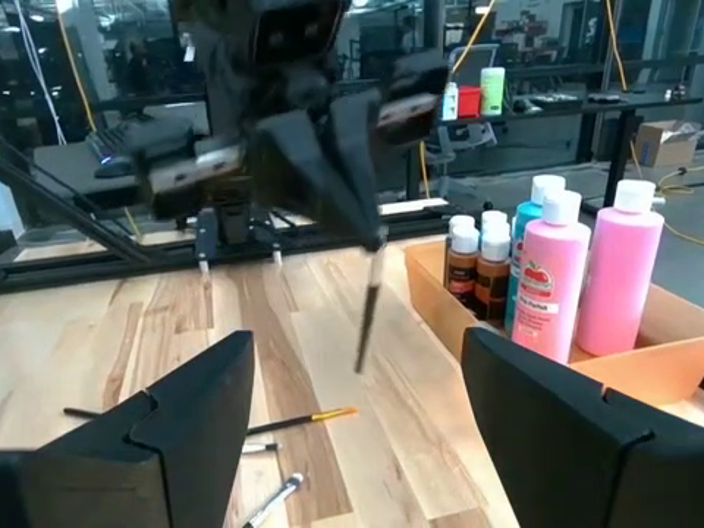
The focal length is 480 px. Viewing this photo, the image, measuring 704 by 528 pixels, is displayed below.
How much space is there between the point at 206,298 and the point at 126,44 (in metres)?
3.250

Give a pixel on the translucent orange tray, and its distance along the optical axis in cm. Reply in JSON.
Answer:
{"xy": [687, 345], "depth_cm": 37.2}

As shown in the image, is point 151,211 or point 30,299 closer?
point 151,211

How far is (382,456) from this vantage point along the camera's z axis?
0.359 metres

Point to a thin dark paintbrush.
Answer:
[367, 319]

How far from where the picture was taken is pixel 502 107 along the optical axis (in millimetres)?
2381

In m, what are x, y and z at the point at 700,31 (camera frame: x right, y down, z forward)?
(2.841, -1.904, 4.033)

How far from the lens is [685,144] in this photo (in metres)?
3.914

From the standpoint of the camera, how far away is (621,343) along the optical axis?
0.454 m

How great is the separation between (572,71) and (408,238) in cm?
369.5

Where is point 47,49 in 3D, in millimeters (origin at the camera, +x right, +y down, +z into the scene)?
(-2066, -1460, 3065)

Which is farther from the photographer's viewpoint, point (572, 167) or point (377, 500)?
point (572, 167)

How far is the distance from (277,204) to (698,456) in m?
0.220

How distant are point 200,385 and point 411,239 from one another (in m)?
0.697

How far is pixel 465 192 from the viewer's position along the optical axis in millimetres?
3711

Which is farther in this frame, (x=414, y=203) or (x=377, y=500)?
(x=414, y=203)

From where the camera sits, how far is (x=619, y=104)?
2.592 meters

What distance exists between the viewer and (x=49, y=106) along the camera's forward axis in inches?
125.24

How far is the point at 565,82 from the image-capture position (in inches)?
148.72
